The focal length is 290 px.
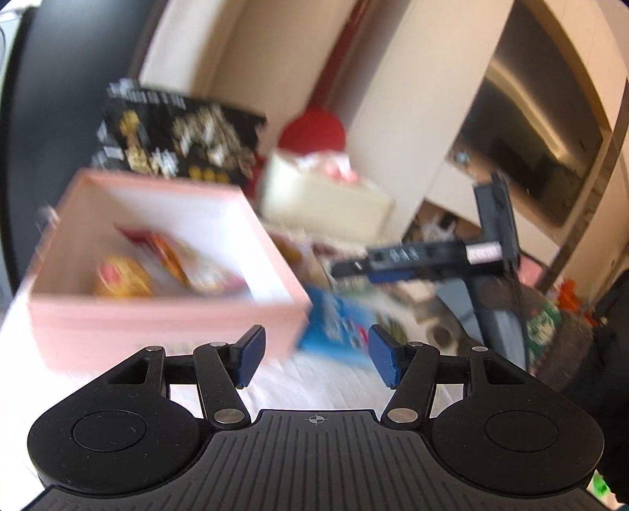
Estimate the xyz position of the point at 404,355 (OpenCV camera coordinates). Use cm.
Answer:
(3.3, 3.6, 10.3)

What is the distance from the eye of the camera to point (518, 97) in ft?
3.934

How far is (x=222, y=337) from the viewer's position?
0.168m

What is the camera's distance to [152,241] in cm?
23.7

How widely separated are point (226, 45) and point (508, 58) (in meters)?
1.480

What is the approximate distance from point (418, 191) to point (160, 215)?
3.589ft

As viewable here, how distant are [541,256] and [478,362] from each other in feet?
7.975

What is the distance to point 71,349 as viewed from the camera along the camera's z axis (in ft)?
0.379

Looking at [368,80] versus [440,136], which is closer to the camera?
[368,80]

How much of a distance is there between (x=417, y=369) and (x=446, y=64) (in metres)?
1.201

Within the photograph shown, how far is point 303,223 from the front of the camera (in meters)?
0.446

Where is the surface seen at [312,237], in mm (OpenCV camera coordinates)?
(-5, -36, 459)

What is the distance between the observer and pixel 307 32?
0.638 m

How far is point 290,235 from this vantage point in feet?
1.429

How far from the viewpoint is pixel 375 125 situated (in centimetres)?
96.8

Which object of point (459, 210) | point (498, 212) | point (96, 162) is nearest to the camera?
point (498, 212)

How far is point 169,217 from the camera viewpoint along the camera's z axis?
11.59 inches

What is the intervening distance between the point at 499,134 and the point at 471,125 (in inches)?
9.73

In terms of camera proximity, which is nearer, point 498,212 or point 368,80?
point 498,212

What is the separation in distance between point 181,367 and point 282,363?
154mm

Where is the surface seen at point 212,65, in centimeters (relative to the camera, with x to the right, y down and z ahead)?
(-22.8, -42.8, 51.6)

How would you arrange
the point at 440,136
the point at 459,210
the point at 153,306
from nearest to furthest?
1. the point at 153,306
2. the point at 440,136
3. the point at 459,210

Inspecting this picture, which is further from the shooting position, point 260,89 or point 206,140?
point 260,89
